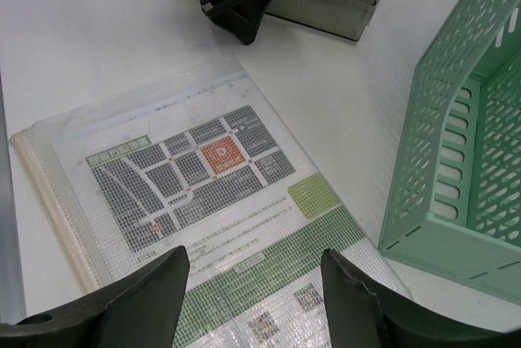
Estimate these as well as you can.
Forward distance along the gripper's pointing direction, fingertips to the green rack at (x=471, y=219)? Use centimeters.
Only counting the approach direction, the green rack is forward of the fingertip plane by 13.7 cm.
